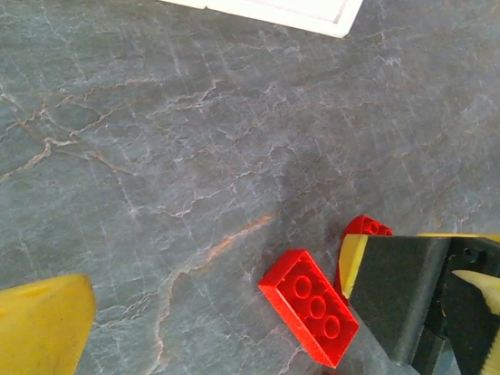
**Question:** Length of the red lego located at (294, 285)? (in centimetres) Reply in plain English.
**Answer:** The actual length of the red lego located at (294, 285) is close to 6.7 centimetres.

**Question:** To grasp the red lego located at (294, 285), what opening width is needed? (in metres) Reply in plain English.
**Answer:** From the image, the width of the red lego located at (294, 285) is estimated at 0.035 metres.

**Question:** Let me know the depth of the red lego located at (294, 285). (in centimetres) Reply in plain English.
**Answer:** From where the picture was taken, the red lego located at (294, 285) is about 20.7 centimetres away.

